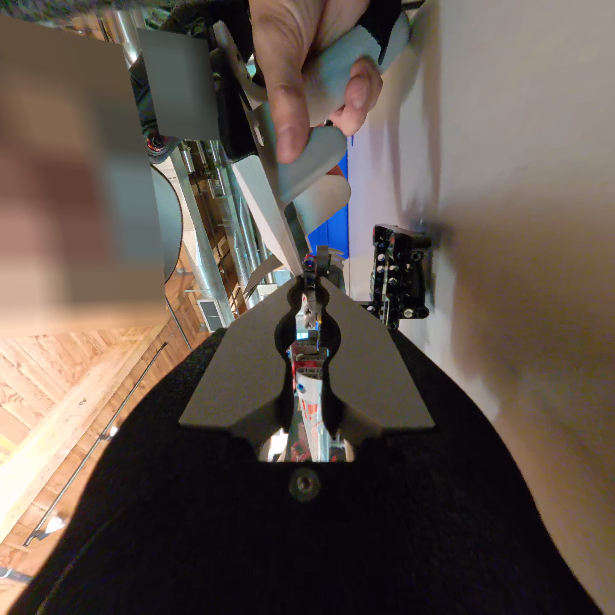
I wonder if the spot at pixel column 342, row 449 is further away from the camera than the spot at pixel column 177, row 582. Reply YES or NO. YES
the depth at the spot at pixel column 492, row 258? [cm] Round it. Approx. 9 centimeters
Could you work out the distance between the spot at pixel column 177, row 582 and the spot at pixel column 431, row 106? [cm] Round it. Approx. 20 centimeters
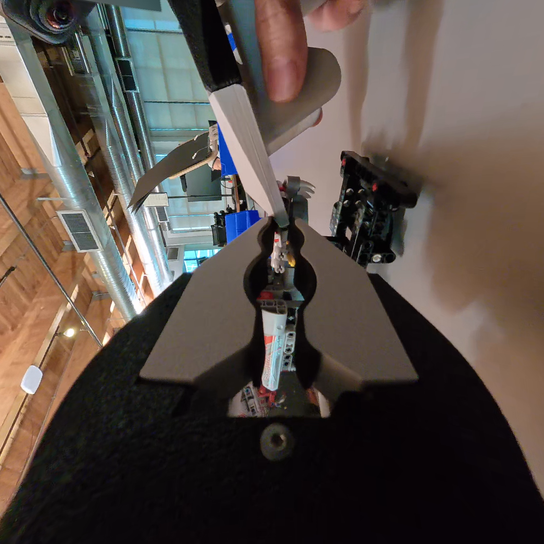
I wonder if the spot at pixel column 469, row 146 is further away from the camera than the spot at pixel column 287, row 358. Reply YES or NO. NO
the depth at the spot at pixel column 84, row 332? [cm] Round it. Approx. 504 centimeters
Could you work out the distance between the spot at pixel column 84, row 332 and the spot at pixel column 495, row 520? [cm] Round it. Approx. 605 centimeters
